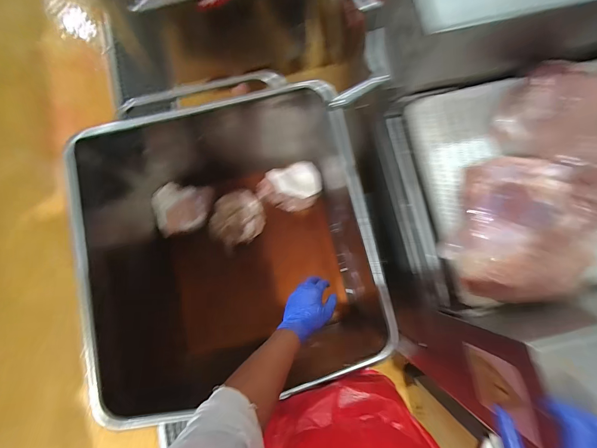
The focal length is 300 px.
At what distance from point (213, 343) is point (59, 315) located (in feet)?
3.268

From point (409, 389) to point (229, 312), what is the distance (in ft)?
2.643

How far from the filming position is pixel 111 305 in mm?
706

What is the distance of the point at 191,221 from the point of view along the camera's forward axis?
3.602 ft

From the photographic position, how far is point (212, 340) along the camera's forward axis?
1.041 metres

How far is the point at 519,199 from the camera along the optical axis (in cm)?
45.9

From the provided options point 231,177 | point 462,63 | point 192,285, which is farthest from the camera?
point 231,177

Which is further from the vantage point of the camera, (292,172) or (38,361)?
(38,361)

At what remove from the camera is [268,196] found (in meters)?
1.129

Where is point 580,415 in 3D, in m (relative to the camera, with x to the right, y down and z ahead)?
(0.290, 0.196, 0.313)

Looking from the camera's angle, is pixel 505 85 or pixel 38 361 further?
pixel 38 361

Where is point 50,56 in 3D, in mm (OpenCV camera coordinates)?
(-1157, -778, 1417)

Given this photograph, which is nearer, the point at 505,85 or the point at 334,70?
the point at 505,85

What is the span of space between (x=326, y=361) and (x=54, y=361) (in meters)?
1.374

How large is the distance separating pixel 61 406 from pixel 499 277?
5.613 ft

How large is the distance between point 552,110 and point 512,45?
13.0 centimetres

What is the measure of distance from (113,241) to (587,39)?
45.31 inches

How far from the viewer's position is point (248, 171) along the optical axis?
1.358 m

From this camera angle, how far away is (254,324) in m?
1.128

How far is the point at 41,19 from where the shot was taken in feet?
4.726

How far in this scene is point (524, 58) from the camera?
0.523 m

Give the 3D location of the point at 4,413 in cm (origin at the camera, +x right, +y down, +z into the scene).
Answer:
(-122.5, 78.9, 126.6)

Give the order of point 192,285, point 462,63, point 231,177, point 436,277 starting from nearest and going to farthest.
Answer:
point 462,63 → point 436,277 → point 192,285 → point 231,177
